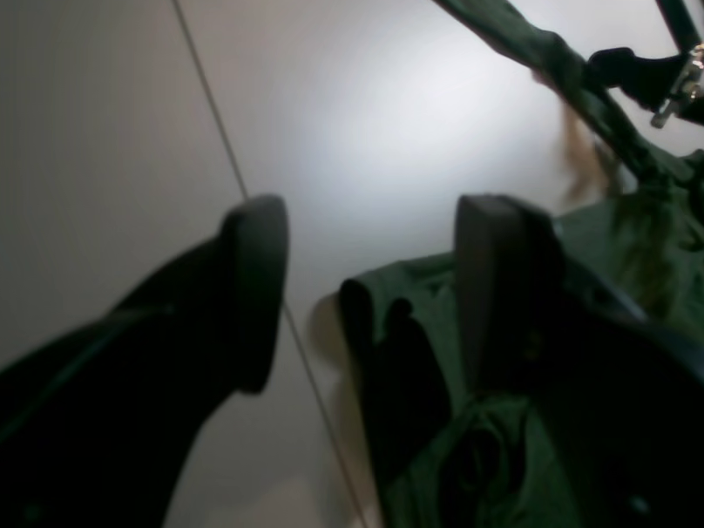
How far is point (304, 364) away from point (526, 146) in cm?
29.0

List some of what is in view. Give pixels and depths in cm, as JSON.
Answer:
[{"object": "shirt", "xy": [425, 425], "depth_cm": 25.6}]

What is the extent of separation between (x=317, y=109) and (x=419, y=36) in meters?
0.13

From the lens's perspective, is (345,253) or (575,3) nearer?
(345,253)

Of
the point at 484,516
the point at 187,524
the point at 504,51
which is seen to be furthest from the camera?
the point at 504,51

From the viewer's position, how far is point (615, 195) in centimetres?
48.5

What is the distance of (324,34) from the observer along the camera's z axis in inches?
11.71

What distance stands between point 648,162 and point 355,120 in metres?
0.42

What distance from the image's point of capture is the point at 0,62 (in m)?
0.19

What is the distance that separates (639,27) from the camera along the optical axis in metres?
0.68

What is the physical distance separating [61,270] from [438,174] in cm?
23.1

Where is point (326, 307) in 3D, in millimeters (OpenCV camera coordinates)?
(-13, 22, 250)

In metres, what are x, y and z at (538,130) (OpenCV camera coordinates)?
(0.174, -0.124, 0.427)

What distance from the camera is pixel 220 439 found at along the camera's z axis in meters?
0.21

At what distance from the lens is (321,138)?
0.907 ft

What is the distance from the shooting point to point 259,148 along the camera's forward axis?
0.25 m

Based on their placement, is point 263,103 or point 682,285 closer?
point 263,103

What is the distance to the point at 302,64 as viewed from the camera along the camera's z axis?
281 millimetres
